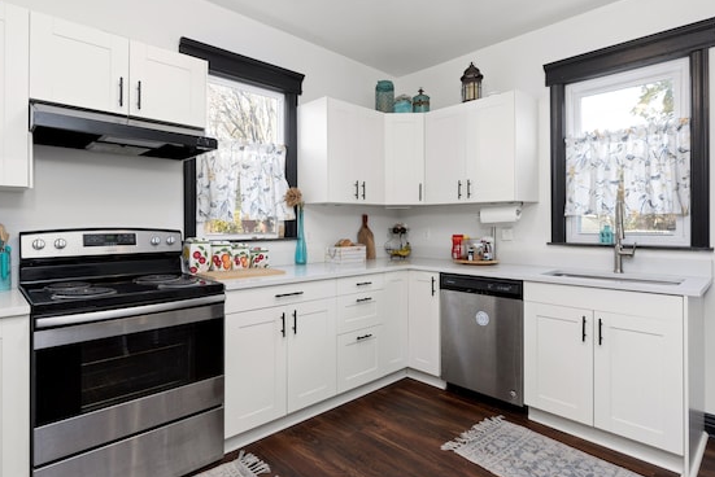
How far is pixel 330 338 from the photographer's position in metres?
2.75

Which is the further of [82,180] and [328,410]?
[328,410]

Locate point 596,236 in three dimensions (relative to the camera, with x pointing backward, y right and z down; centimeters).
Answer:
(-295, 168, -2)

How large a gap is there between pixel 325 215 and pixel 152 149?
1518 millimetres

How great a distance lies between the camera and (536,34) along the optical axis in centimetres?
317

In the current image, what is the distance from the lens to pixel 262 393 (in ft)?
7.83

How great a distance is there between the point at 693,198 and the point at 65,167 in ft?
11.8

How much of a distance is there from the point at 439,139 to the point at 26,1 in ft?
8.92

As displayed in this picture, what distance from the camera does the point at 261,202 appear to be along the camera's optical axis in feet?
10.1

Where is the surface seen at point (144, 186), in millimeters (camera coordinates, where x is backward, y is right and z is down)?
(-2497, -1277, -317)

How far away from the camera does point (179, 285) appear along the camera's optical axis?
80.9 inches

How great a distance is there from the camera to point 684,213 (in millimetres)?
2562

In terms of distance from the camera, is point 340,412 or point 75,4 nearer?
point 75,4

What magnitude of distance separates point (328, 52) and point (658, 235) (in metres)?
2.81

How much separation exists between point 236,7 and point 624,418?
3438 millimetres

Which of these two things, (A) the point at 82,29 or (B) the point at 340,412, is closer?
(A) the point at 82,29

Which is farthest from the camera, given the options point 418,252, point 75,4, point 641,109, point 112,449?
point 418,252

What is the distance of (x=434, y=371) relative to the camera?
3.12m

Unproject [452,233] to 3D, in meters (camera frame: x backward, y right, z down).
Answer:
(-3.73, 0.84, -0.04)

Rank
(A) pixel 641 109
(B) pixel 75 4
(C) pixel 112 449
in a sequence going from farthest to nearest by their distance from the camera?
(A) pixel 641 109, (B) pixel 75 4, (C) pixel 112 449

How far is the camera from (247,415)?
2.32 meters

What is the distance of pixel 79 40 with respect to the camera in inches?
76.9

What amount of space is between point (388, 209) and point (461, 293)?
138cm
